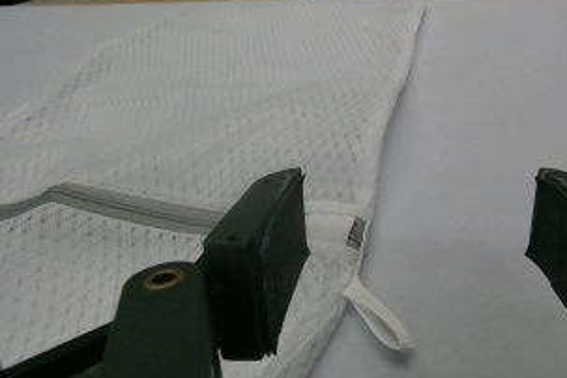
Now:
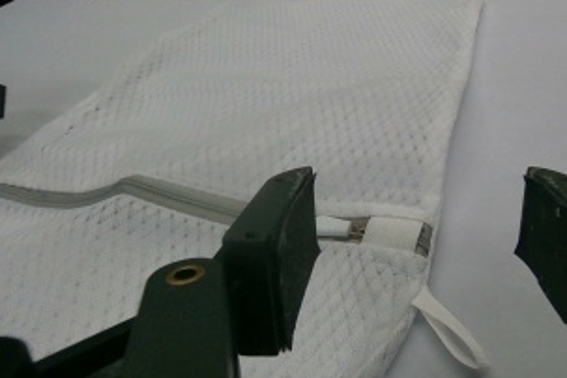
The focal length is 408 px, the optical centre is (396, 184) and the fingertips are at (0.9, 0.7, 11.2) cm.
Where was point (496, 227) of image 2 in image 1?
[428, 219]
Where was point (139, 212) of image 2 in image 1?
[68, 220]
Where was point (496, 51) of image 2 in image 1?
[435, 54]
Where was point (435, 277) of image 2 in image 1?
[365, 268]
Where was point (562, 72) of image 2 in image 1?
[497, 73]
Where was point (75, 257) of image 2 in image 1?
[1, 268]
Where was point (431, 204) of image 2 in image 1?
[364, 200]
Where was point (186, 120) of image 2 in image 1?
[122, 127]
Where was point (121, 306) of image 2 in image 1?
[49, 315]
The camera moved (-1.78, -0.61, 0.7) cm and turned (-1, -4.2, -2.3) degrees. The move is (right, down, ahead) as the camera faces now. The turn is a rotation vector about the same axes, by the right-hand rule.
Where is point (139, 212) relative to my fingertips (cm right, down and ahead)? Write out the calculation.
In image 1: (68, 220)
Lens distortion: small
Without the rotation = (68, 220) rotated by (1, 4.2, 2.3) degrees = (114, 199)
Parallax in x = 114 - 139 = -25 px
Pixels from centre = 114 - 396 = -282 px
Depth = (focal length * move right - pixels from centre * move ahead) / parallax = (408 * (-1.78) - (-282) * 0.7) / (-25) = (-726.24 - (-197.4)) / (-25) = -528.84 / (-25) = 21.2 cm
Right of the camera ~ -13.5 cm
Down from the camera ~ 1.4 cm
From the fingertips = (right, down, depth) - fingertips = (-13.5, 1.4, 21.2) - (0.9, 0.7, 11.2) = (-14.4, 0.7, 10.0) cm
If I closed now, would that point be between the fingertips? no
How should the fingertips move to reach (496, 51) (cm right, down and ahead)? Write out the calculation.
In image 1: (435, 54)
Lens distortion: small
Without the rotation = (435, 54) rotated by (1, 4.2, 2.3) degrees = (471, 47)
Parallax in x = 471 - 496 = -25 px
Pixels from centre = 471 - 396 = 75 px
Depth = (focal length * move right - pixels from centre * move ahead) / parallax = (408 * (-1.78) - 75 * 0.7) / (-25) = (-726.24 - 52.5) / (-25) = -778.74 / (-25) = 31.1 cm
Right of the camera = (x - centre x) * depth / focal length = (496 - 396) * 31.1 / 408 = 7.6 cm
Down from the camera = (y - centre y) * depth / focal length = (51 - 184) * 31.1 / 408 = -10.1 cm
From the fingertips = (right, down, depth) - fingertips = (7.6, -10.1, 31.1) - (0.9, 0.7, 11.2) = (6.7, -10.8, 19.9) cm
If I closed now, would that point be between the fingertips? no
